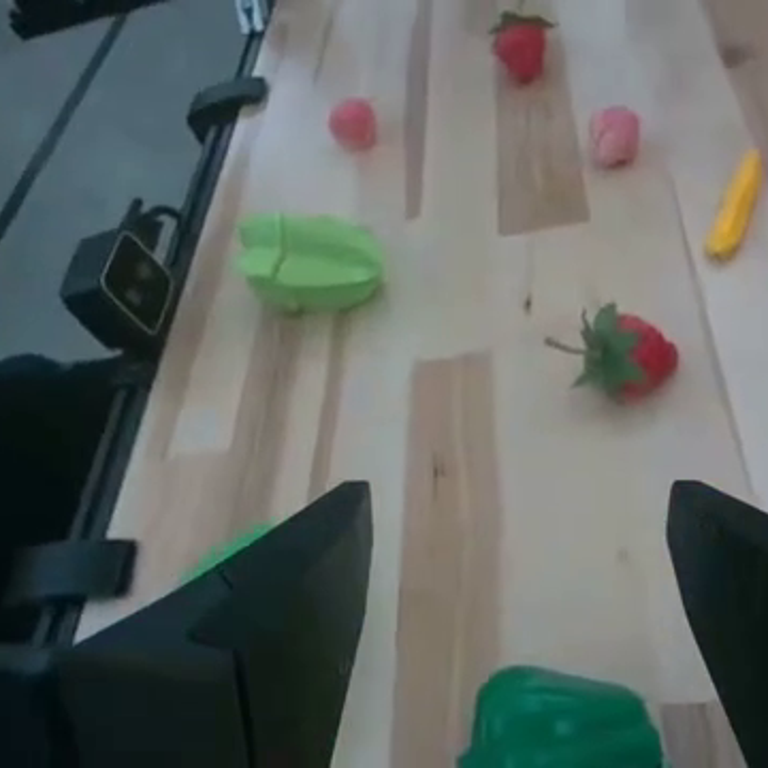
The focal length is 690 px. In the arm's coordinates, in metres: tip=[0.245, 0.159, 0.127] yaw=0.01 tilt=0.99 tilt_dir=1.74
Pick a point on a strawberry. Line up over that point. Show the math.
Strawberry: at (621, 353)
Going straight down, the gripper lands at: (583, 676)
Offset right in the picture ≈ 0.025 m
Offset up in the picture ≈ 0.118 m
Picture right, in the arm's axes = (cos(yaw), sin(yaw)) = (cos(0.01), sin(0.01)) = (1.000, 0.010)
Picture up, in the arm's axes = (-sin(yaw), cos(yaw)) = (-0.010, 1.000)
Move = offset right × picture right + offset up × picture up = 0.025 × (1.000, 0.010) + 0.118 × (-0.010, 1.000) = (0.024, 0.118) m
Target = tip + move = (0.245, 0.159) + (0.024, 0.118) = (0.269, 0.277) m
Length of the move = √(0.024² + 0.118²) = 0.120 m
Lined up before the move (within 0.02 m)? 0.120 ≥ 0.02, so no
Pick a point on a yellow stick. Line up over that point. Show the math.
Yellow stick: at (734, 203)
Going straight down, the gripper lands at: (583, 676)
Offset right in the picture ≈ 0.088 m
Offset up in the picture ≈ 0.209 m
Picture right, in the arm's axes = (cos(yaw), sin(yaw)) = (cos(0.01), sin(0.01)) = (1.000, 0.010)
Picture up, in the arm's axes = (-sin(yaw), cos(yaw)) = (-0.010, 1.000)
Move = offset right × picture right + offset up × picture up = 0.088 × (1.000, 0.010) + 0.209 × (-0.010, 1.000) = (0.086, 0.210) m
Target = tip + move = (0.245, 0.159) + (0.086, 0.210) = (0.331, 0.369) m
Length of the move = √(0.086² + 0.210²) = 0.227 m
Lined up before the move (within 0.02 m)? 0.227 ≥ 0.02, so no
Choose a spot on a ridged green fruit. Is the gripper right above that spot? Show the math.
Ridged green fruit: at (310, 261)
Going straight down, the gripper lands at: (583, 676)
Offset right in the picture ≈ -0.112 m
Offset up in the picture ≈ 0.196 m
Picture right, in the arm's axes = (cos(yaw), sin(yaw)) = (cos(0.01), sin(0.01)) = (1.000, 0.010)
Picture up, in the arm's axes = (-sin(yaw), cos(yaw)) = (-0.010, 1.000)
Move = offset right × picture right + offset up × picture up = -0.112 × (1.000, 0.010) + 0.196 × (-0.010, 1.000) = (-0.114, 0.195) m
Target = tip + move = (0.245, 0.159) + (-0.114, 0.195) = (0.131, 0.354) m
Length of the move = √((-0.114)² + 0.195²) = 0.226 m
Lined up (within 0.02 m)? 0.226 ≥ 0.02, so no
